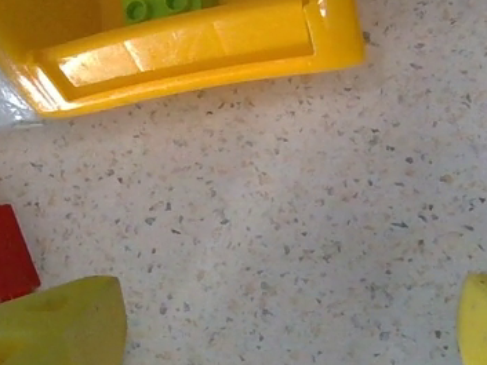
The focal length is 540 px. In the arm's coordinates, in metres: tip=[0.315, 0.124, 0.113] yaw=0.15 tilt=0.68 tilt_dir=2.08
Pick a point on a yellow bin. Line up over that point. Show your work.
Yellow bin: at (184, 43)
Where the gripper would land: (368, 247)
Gap right in the picture ≈ -0.050 m
Gap up in the picture ≈ 0.067 m
Picture right, in the arm's axes = (cos(yaw), sin(yaw)) = (cos(0.15), sin(0.15)) = (0.989, 0.149)
Picture up, in the arm's axes = (-sin(yaw), cos(yaw)) = (-0.149, 0.989)
Move = gap right * picture right + gap up * picture up = -0.050 * (0.989, 0.149) + 0.067 * (-0.149, 0.989) = (-0.059, 0.059) m
Target = tip + move = (0.315, 0.124) + (-0.059, 0.059) = (0.256, 0.183) m
Distance to move = sqrt((-0.059)^2 + 0.059^2) = 0.083 m
Lined up to begin with (within 0.02 m)? 0.083 >= 0.02, so no
